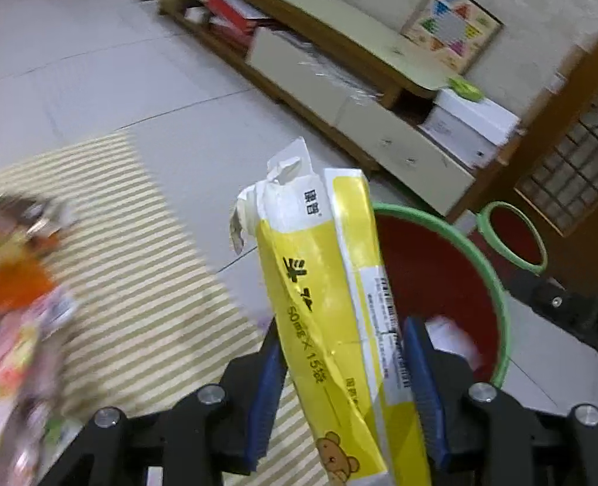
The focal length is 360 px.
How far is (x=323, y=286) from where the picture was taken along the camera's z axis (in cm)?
10.5

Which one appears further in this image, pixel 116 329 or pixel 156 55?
pixel 156 55

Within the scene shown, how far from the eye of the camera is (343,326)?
4.02 inches

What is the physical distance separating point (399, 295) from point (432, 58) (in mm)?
1073

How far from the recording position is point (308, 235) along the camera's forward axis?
0.110 m

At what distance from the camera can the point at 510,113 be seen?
107.1 cm

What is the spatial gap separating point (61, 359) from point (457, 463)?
0.255 m

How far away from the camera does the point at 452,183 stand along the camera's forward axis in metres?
1.009

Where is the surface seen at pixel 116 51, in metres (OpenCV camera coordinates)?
(-0.814, -0.799, 1.253)

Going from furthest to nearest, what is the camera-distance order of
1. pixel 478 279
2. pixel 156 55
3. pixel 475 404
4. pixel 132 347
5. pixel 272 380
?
pixel 156 55 > pixel 478 279 > pixel 132 347 > pixel 272 380 > pixel 475 404

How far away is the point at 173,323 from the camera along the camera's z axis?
26.1cm

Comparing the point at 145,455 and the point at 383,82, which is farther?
the point at 383,82

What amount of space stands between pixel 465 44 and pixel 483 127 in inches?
16.69

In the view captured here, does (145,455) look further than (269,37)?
No

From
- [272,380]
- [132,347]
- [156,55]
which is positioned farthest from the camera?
[156,55]

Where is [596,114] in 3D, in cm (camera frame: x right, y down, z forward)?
(97.9, -43.9, 84.5)

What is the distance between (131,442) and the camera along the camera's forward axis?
0.230 ft

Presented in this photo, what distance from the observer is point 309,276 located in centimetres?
10.5

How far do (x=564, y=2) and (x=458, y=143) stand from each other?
0.698 m

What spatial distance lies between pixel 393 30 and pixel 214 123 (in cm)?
78.2

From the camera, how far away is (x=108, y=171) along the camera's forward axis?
324 millimetres

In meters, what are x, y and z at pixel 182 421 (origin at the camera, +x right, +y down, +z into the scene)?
(-0.028, 0.040, 0.072)
